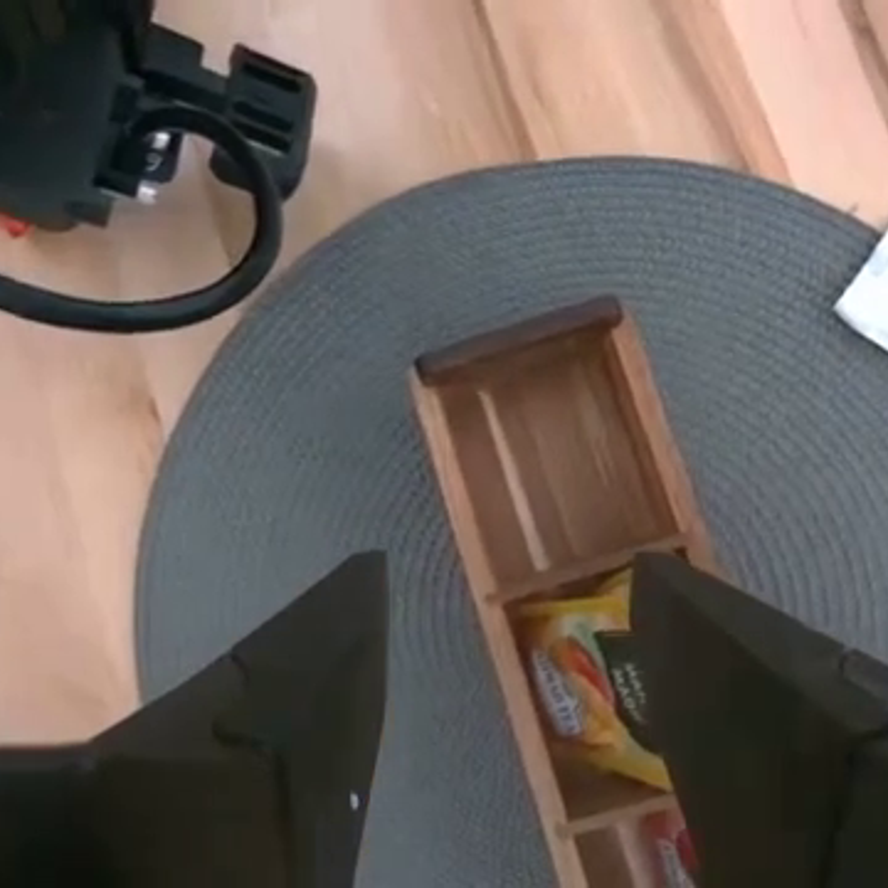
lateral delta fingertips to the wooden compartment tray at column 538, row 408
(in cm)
It's 2.7 cm right.
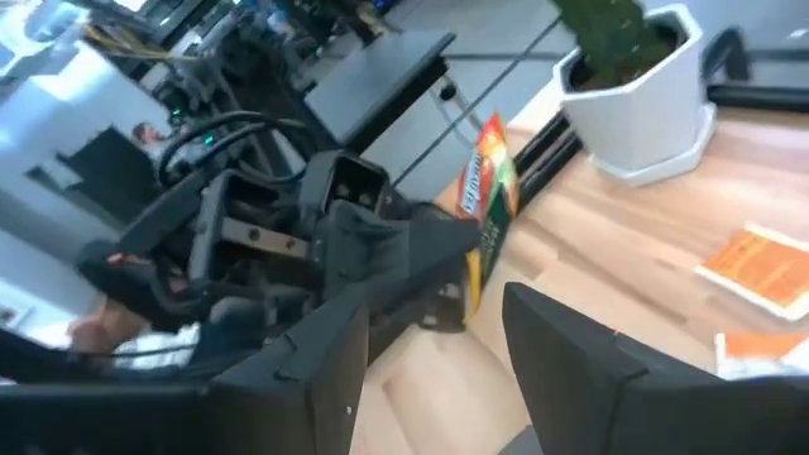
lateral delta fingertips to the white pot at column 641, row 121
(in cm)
It's 22.8 cm right.
